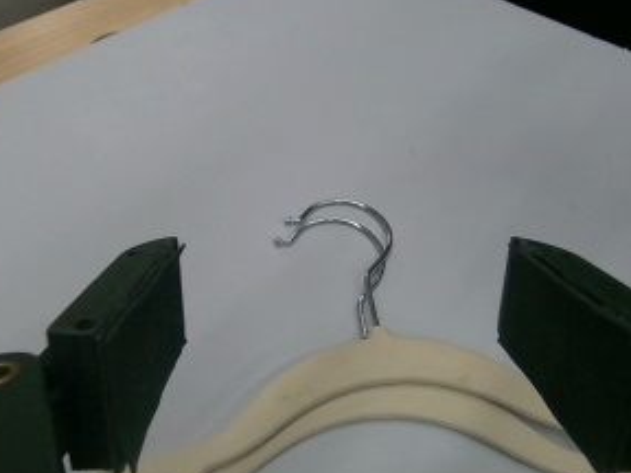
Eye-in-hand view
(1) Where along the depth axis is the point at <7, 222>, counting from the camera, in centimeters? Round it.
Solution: 22 centimetres
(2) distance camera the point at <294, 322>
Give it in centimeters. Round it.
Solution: 21 centimetres
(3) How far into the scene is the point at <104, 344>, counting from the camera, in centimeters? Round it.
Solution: 6 centimetres
